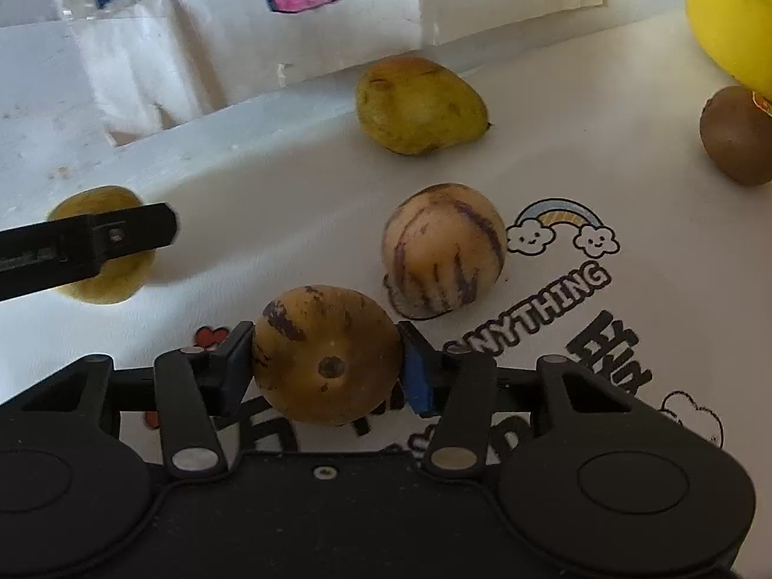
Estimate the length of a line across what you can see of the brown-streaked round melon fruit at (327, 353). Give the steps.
Physical size ≈ 4.1 cm
Opposite edges: (327, 285), (327, 426)
Size in pixels = 426 - 285 = 141 px
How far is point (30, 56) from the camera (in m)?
0.183
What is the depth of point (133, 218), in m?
0.155
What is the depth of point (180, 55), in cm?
20.3
